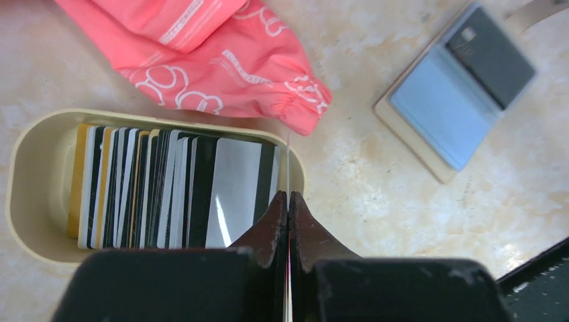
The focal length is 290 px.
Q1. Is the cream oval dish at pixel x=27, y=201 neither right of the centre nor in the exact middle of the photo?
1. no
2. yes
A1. 2

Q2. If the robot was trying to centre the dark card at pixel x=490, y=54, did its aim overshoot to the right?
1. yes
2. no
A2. 2

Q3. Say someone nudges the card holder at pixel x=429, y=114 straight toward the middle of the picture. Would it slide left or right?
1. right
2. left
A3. 2

